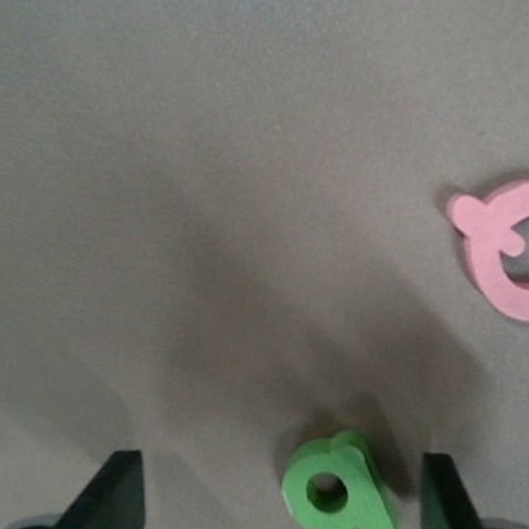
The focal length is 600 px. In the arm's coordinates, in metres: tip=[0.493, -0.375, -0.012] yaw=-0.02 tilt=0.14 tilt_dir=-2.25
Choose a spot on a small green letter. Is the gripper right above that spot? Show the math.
Small green letter: pixel (340, 491)
Spot straight below the gripper: (281, 496)
Gap right in the picture: about 0.017 m
Gap up in the picture: about 0.004 m
Picture right, in the arm's axes = (cos(yaw), sin(yaw)) = (cos(-0.02), sin(-0.02)) = (1.000, -0.020)
Picture up, in the arm's axes = (-sin(yaw), cos(yaw)) = (0.020, 1.000)
Move = gap right * picture right + gap up * picture up = 0.017 * (1.000, -0.020) + 0.004 * (0.020, 1.000) = (0.017, 0.004) m
Target = tip + move = (0.493, -0.375) + (0.017, 0.004) = (0.510, -0.371) m
Length of the move = sqrt(0.017^2 + 0.004^2) = 0.017 m
Lined up (within 0.02 m)? 0.017 < 0.02, so yes
